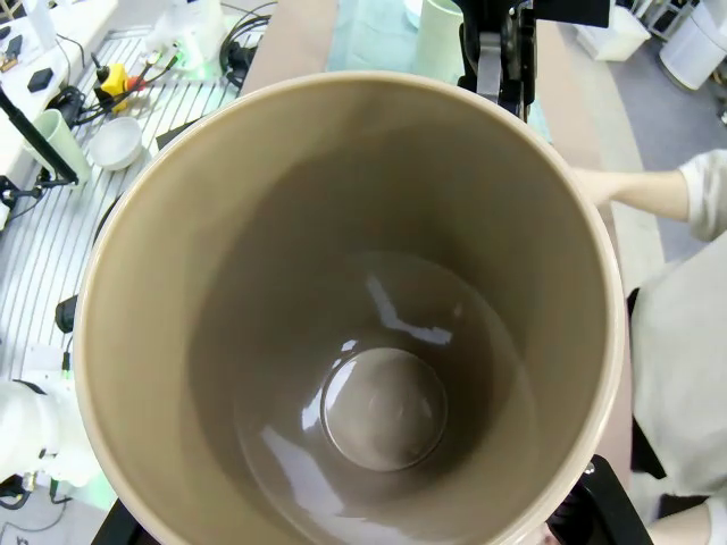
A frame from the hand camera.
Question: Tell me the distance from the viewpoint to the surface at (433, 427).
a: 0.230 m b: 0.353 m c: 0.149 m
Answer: c

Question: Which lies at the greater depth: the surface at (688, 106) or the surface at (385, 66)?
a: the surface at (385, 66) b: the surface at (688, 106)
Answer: b

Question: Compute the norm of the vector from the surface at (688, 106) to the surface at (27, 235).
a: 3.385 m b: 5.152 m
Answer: a

